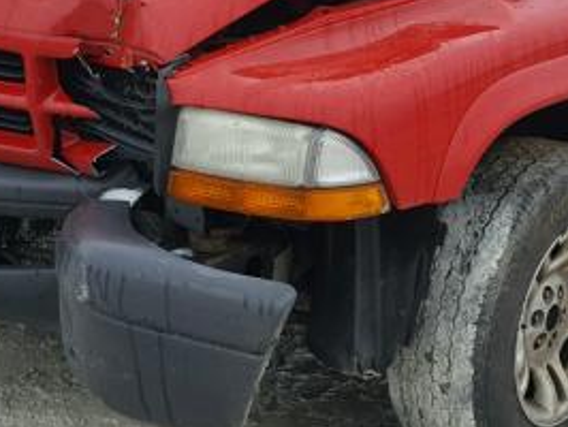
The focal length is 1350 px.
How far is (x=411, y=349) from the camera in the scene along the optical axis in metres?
2.83

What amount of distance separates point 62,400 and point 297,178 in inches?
52.9

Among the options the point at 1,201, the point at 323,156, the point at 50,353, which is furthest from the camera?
the point at 50,353

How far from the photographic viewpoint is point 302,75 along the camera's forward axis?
99.1 inches

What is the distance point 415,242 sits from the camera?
9.09ft

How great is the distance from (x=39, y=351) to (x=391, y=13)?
1656mm

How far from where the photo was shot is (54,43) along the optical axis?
2.77 m

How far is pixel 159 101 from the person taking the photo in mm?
2575

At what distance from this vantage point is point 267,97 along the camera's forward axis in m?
2.49

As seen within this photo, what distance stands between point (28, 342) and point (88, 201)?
1.26 metres

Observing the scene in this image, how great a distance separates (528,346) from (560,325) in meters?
0.15

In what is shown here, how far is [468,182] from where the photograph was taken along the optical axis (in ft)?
9.39

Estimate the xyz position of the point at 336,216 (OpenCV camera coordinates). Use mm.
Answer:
(97, 6, 2510)

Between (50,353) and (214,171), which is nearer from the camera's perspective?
(214,171)

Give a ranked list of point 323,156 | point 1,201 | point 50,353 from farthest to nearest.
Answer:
point 50,353 > point 1,201 > point 323,156

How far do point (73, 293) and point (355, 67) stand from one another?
68 cm

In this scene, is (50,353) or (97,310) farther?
(50,353)

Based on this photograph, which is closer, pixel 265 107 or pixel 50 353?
pixel 265 107

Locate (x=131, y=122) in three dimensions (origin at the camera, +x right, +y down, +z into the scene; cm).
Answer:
(-31, -19, 280)

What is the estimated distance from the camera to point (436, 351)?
279 cm

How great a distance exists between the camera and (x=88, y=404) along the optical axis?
3.53 m

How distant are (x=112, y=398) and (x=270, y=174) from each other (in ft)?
1.74

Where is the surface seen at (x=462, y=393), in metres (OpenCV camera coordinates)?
(0.37, 0.37, 2.79)
